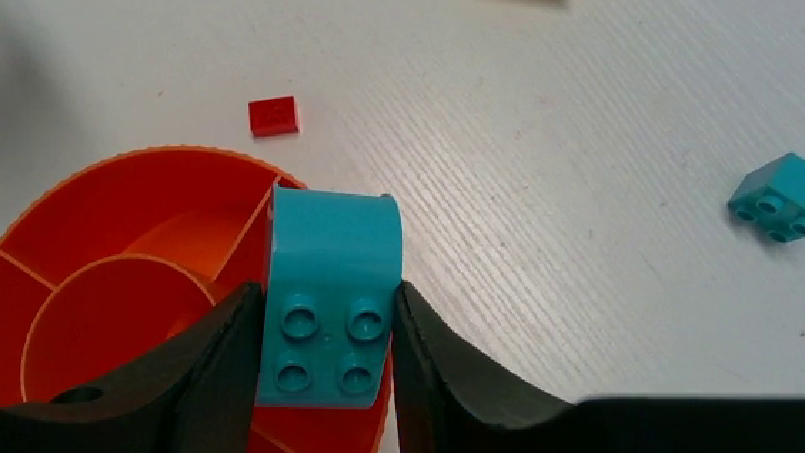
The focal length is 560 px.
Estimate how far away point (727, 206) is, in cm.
26.6
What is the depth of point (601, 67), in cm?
28.6
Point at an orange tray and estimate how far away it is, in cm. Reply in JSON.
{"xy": [146, 237], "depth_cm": 23.5}
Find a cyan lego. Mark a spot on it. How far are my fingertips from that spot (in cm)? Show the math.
Where the fingertips would meet: at (327, 295), depth ≈ 14.9 cm
Cyan lego: at (337, 242), depth ≈ 13.2 cm
Ahead = object depth - fingertip depth = 13.2 - 14.9 = -1.7 cm
Right of the fingertips ≈ 0.3 cm
Down from the fingertips ≈ -1.4 cm
Distance = √(ahead² + right² + down²) = √((-1.7)² + 0.3² + (-1.4)²) = 2.2 cm
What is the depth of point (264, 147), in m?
0.29
